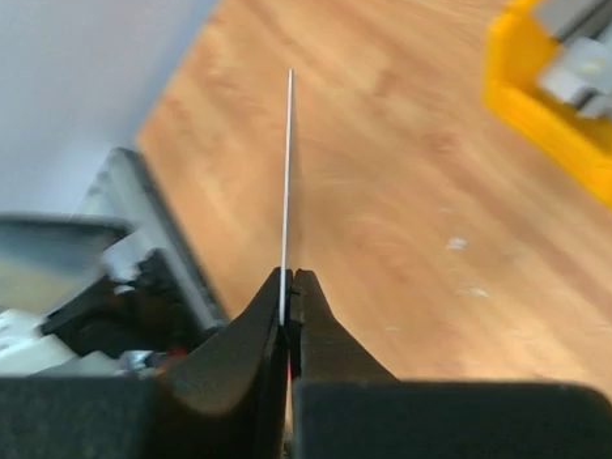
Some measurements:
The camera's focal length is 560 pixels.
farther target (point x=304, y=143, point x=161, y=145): Point x=161, y=145
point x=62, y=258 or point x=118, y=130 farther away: Point x=118, y=130
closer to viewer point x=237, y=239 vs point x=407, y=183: Point x=407, y=183
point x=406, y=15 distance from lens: 502 mm
